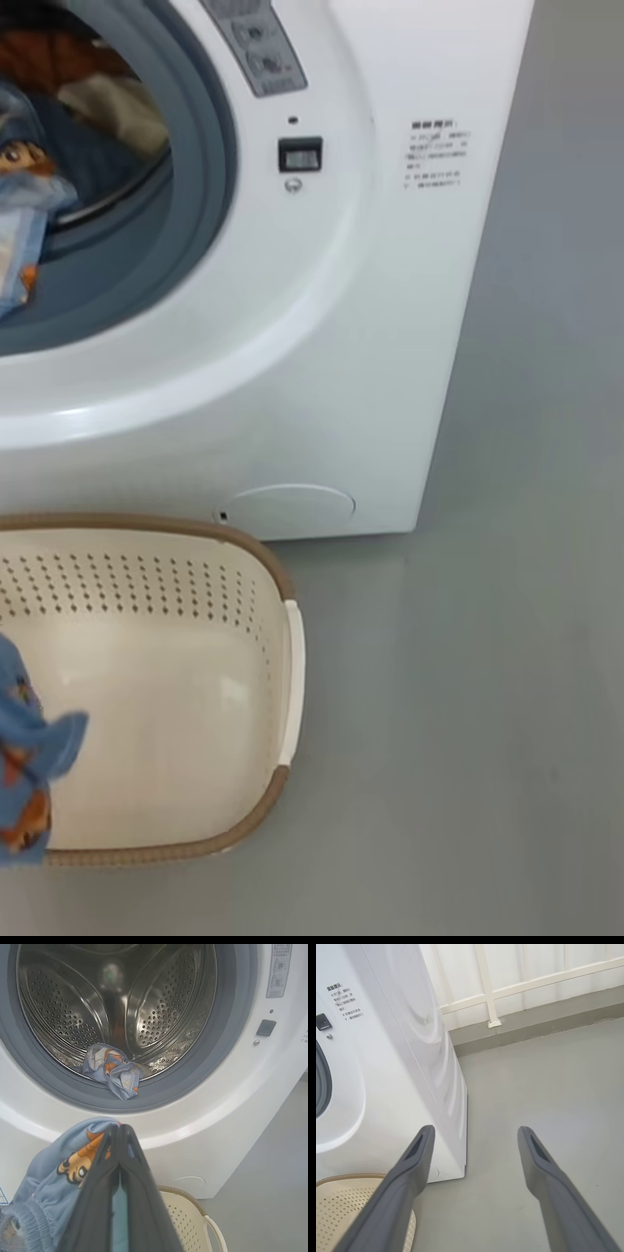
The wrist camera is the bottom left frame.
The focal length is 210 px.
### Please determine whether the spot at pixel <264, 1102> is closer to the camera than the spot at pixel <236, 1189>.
yes

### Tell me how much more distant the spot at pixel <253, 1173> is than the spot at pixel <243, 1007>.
approximately 16.6 inches

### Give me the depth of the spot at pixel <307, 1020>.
approximately 11.9 inches

